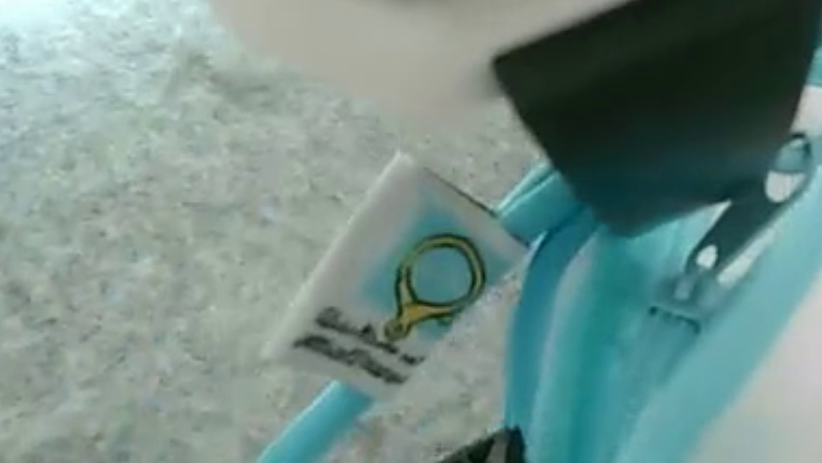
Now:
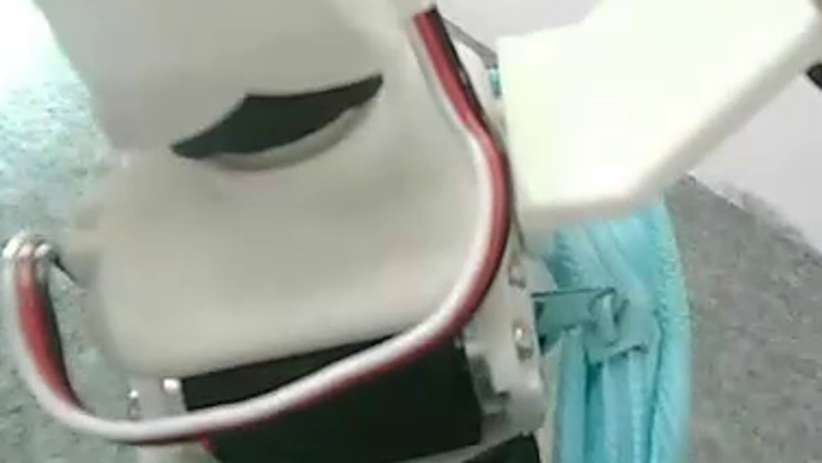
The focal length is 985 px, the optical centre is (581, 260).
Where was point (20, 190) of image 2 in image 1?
[87, 62]
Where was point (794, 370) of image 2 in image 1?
out of view
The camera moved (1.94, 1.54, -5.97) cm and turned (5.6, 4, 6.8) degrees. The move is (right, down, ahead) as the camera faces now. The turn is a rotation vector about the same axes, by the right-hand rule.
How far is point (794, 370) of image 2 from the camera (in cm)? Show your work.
Match in image 1: out of view, so can't triangulate
Depth: about 43.7 cm
